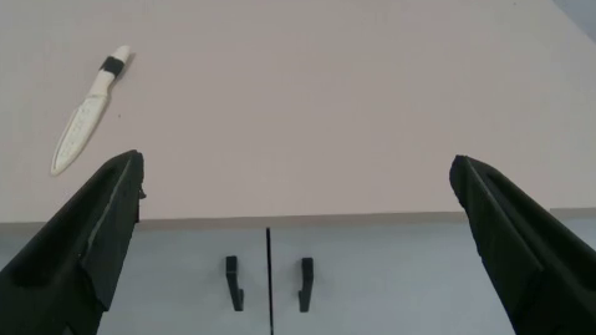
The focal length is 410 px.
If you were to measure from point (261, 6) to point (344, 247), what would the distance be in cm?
39.1

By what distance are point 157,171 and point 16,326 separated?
356 millimetres

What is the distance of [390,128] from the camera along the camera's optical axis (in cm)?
45.9

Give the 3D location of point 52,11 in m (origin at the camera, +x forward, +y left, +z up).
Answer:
(0.584, 0.367, 0.233)

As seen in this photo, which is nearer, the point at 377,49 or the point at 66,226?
the point at 66,226

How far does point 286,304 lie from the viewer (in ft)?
1.732

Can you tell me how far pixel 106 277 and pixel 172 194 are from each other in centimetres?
30.7

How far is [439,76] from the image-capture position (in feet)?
1.717

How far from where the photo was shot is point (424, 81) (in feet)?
1.689

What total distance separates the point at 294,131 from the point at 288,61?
127mm

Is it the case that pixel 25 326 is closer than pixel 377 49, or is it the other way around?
pixel 25 326

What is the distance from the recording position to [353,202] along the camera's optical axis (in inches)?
15.45

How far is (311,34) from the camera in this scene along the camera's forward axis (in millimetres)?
575

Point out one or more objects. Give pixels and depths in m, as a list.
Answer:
- knife (90, 111): 0.437 m

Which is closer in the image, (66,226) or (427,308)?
(66,226)

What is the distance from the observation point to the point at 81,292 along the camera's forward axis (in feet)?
0.260

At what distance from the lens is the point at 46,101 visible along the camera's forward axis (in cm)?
45.9

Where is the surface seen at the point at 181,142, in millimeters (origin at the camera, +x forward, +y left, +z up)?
(430, 126, 27)
